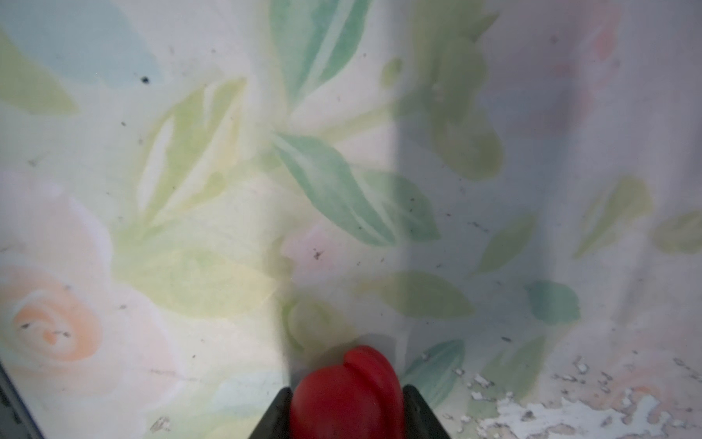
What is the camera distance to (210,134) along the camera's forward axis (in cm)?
7.7

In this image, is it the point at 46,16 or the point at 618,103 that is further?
the point at 618,103

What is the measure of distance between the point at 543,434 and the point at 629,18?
0.492 ft

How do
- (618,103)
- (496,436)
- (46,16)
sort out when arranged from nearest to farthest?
1. (46,16)
2. (618,103)
3. (496,436)

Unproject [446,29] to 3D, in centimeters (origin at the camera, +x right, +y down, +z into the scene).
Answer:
(2.6, -4.8, 7.8)

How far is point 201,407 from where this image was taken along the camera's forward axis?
93 mm

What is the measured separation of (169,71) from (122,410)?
0.110 meters

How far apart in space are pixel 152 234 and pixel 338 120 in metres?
0.065

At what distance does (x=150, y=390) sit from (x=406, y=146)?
120 mm

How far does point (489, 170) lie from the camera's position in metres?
0.088

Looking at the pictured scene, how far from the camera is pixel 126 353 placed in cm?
8.6

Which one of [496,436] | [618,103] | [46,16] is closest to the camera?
[46,16]

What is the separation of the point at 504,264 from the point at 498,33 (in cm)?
6.7

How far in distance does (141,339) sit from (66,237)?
37mm

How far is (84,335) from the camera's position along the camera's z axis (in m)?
0.083

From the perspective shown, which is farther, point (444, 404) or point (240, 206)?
point (444, 404)

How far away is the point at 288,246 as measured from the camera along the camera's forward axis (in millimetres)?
85

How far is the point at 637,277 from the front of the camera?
0.102m

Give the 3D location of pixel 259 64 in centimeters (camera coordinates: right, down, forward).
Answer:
(-2.5, -3.9, 7.5)

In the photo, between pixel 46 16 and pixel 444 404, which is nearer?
pixel 46 16

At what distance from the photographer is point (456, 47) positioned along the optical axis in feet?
0.261

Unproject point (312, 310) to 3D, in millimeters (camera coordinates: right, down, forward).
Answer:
(-14, 30, 90)

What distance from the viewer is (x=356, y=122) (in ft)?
0.263
